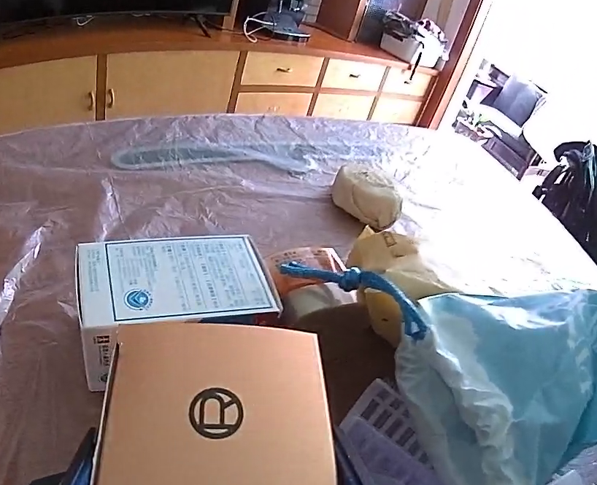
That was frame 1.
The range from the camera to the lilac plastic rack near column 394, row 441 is 15.3 centimetres.
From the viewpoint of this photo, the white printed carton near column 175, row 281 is 16.7 centimetres away.
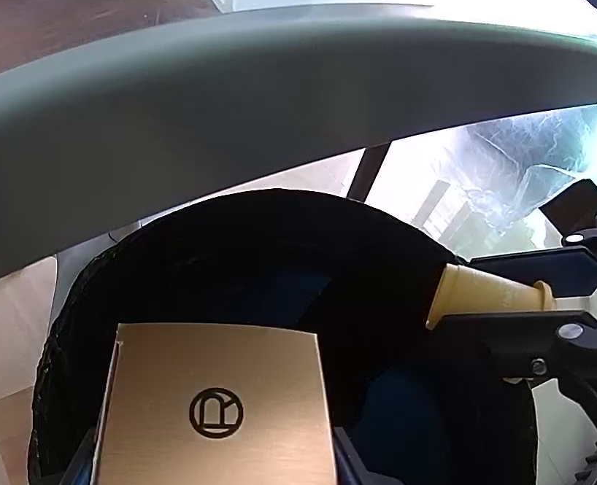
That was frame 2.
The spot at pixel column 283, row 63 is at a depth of 7.8 centimetres.
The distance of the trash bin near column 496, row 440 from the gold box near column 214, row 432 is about 17.2 centimetres.
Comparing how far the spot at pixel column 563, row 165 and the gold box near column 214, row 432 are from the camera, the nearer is the gold box near column 214, row 432.
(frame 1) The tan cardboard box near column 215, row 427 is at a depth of 9.4 centimetres.
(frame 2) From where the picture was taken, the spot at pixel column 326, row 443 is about 9.6 centimetres away.
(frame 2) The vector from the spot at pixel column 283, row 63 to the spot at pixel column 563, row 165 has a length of 43.8 centimetres.
